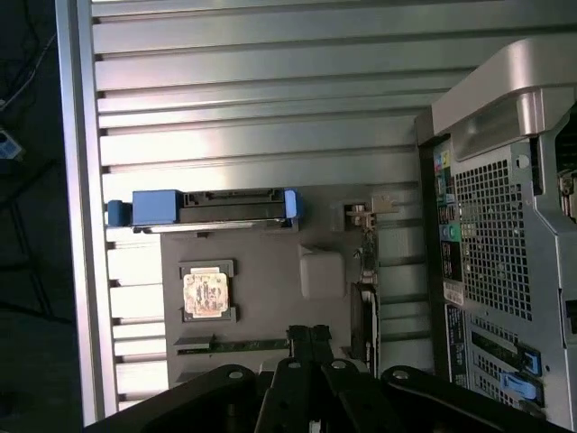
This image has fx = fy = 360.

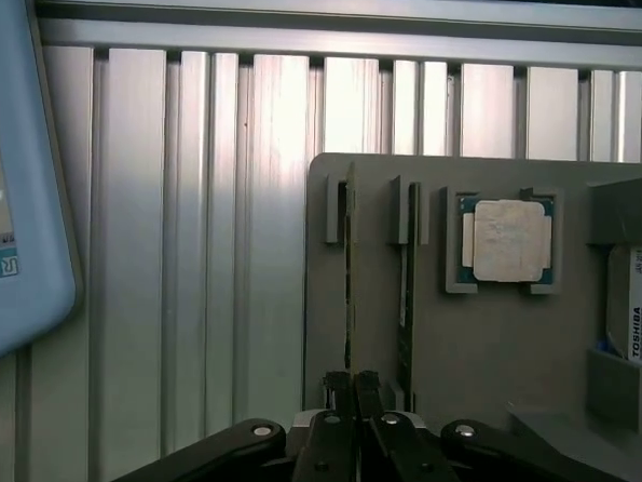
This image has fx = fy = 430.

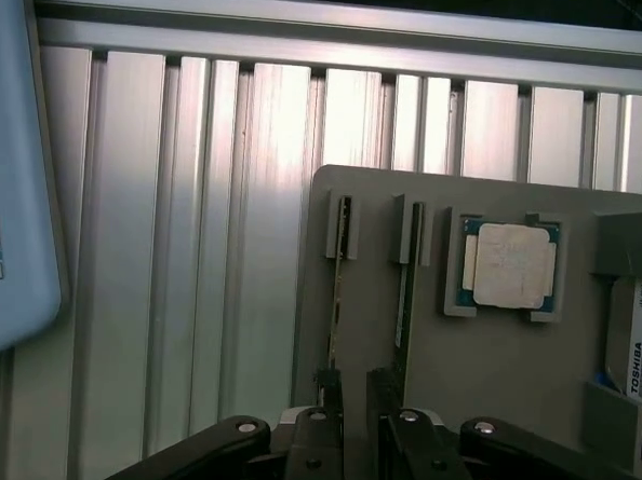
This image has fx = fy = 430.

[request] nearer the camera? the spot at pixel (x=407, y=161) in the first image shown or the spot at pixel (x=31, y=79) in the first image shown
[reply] The spot at pixel (x=407, y=161) in the first image shown
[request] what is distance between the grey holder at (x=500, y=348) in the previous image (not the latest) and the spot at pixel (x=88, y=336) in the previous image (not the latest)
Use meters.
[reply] Approximately 0.230 metres
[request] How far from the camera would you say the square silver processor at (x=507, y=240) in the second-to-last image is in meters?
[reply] Approximately 0.225 metres
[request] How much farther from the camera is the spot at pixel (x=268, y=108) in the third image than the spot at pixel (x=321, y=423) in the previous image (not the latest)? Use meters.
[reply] 0.128 metres
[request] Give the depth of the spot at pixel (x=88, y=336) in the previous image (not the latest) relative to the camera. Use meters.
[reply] Approximately 0.233 metres
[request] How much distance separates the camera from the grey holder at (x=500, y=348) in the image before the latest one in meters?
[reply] Approximately 0.238 metres
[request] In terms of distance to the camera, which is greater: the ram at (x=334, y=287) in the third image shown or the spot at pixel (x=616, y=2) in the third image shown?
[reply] The spot at pixel (x=616, y=2) in the third image shown
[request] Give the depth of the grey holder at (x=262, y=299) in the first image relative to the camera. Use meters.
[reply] Approximately 0.361 metres
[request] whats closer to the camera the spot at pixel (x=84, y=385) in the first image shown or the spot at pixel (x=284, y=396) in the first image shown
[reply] The spot at pixel (x=284, y=396) in the first image shown
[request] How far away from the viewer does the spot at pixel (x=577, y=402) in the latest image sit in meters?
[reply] Approximately 0.234 metres
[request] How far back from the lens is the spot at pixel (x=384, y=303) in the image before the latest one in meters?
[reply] Approximately 0.235 metres
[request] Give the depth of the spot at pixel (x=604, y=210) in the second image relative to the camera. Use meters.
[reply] Approximately 0.230 metres
